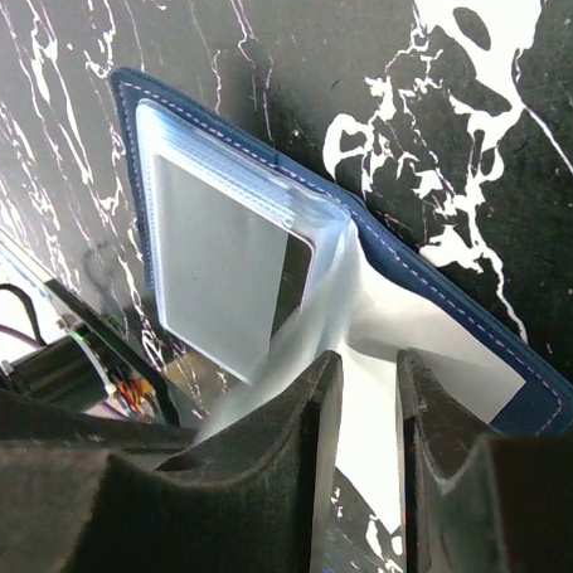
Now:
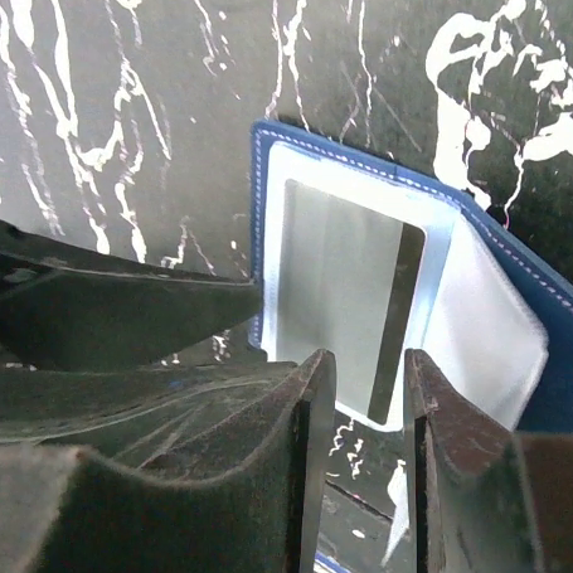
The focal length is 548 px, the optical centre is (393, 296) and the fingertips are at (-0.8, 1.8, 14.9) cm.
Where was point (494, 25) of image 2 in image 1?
[372, 128]
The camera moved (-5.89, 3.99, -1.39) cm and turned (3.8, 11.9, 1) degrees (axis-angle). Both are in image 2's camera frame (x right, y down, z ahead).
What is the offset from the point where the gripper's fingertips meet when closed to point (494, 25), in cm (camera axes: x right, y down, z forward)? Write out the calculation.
Match in image 1: (372, 128)
Lens distortion: small
Corrected for the turn = (372, 128) rotated by (-3.8, -11.9, -1) degrees = (254, 164)
Disparity in x = 254 - 494 = -240 px
Pixels from centre = 254 - 393 = -139 px
Depth = (focal length * move right - pixels from centre * move ahead) / disparity = (548 * (-5.89) - (-139) * (-1.39)) / (-240) = (-3227.72 - 193.21) / (-240) = -3420.93 / (-240) = 14.3 cm
Right of the camera = (x - centre x) * depth / focal length = (494 - 393) * 14.3 / 548 = 2.6 cm
Down from the camera = (y - centre y) * depth / focal length = (25 - 296) * 14.3 / 548 = -7.1 cm
From the fingertips = (right, down, depth) - fingertips = (2.6, -7.1, 14.3) - (-0.8, 1.8, 14.9) = (3.4, -8.9, -0.6) cm
Would closing now pinch that exact spot? no
